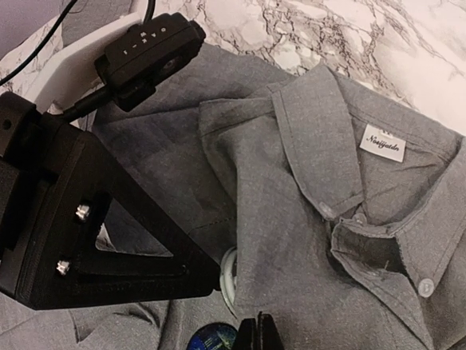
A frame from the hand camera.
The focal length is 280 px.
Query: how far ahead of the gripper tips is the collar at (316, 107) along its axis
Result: approximately 10.9 centimetres
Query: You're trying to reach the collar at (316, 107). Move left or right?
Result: right
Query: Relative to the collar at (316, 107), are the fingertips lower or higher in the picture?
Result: lower
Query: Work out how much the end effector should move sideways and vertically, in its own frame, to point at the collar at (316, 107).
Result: right by 4.2 centimetres; up by 6.2 centimetres
